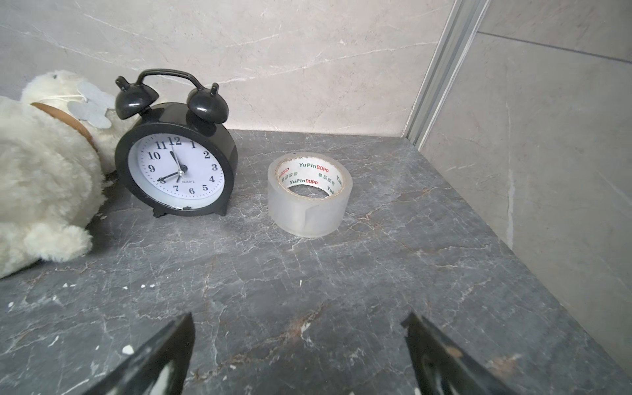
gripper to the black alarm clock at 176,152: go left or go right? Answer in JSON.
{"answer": "left"}

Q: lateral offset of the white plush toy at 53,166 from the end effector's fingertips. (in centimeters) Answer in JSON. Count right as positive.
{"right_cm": -20.1}

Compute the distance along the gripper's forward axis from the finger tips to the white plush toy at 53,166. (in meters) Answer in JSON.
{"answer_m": 0.103}

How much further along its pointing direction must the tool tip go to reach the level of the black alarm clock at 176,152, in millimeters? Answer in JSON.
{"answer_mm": 142}

